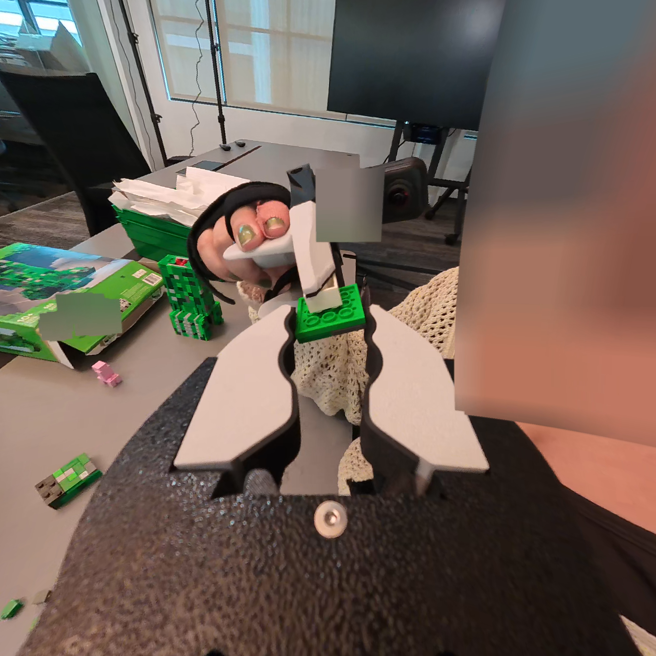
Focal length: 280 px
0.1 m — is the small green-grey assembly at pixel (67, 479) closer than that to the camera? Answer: No
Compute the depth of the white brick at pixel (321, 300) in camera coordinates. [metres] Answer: 0.127 m
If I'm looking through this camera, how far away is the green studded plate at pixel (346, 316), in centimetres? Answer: 12.3 cm
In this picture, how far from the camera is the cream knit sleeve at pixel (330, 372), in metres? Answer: 0.329 m
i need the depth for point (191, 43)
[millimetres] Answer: 3116 mm
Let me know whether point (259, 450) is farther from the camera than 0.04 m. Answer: Yes
